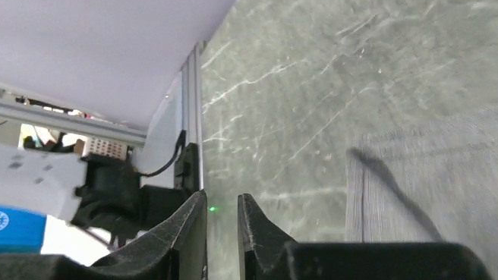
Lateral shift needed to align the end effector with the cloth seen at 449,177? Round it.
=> 12 centimeters to the right
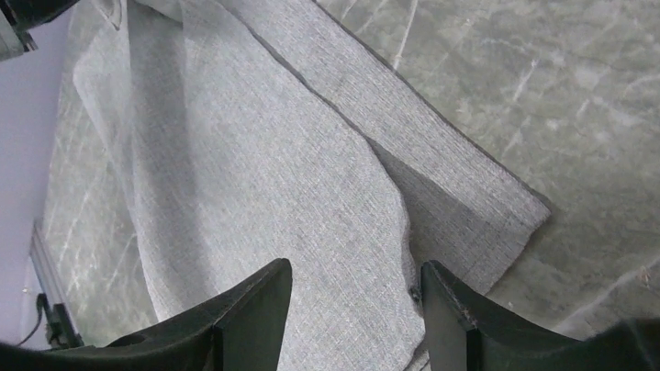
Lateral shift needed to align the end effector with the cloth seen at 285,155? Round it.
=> 5 centimeters to the left
